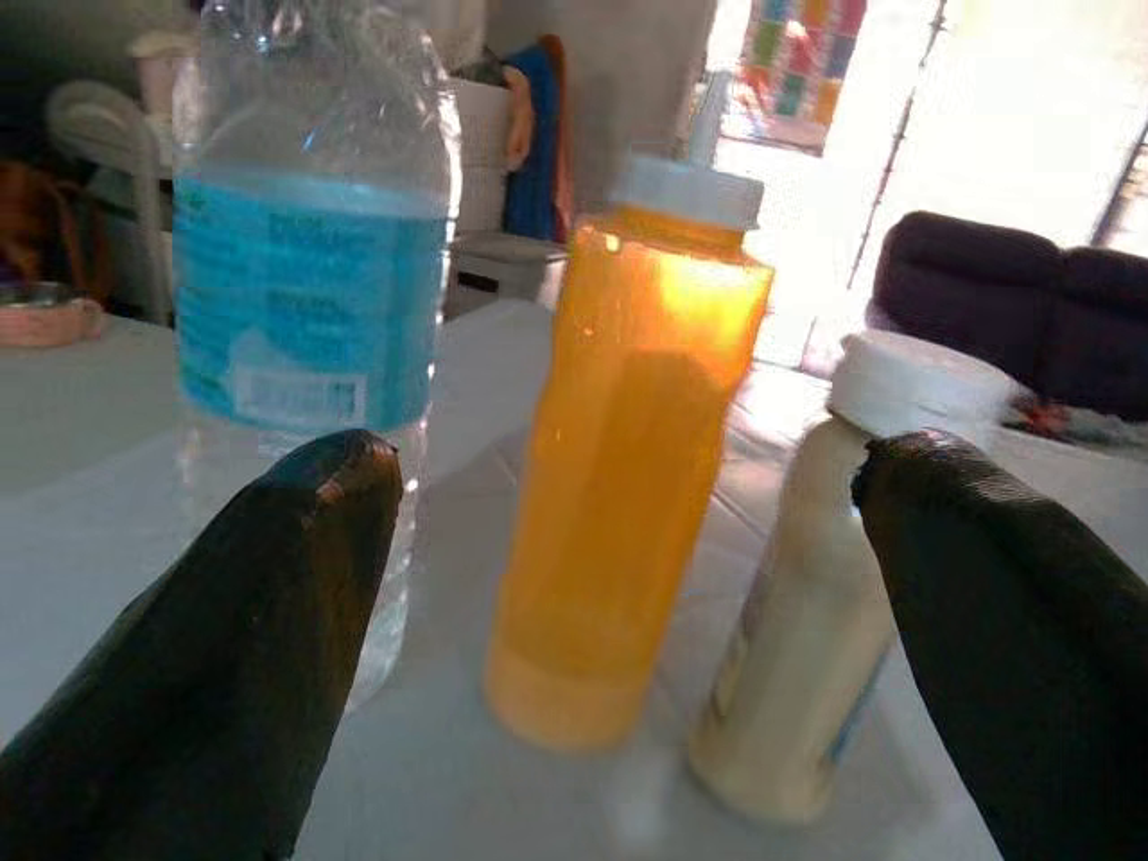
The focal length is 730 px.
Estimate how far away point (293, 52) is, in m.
0.139
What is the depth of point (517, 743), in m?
0.206
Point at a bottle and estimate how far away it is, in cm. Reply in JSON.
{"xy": [316, 117], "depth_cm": 14.1}
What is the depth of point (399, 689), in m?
0.214
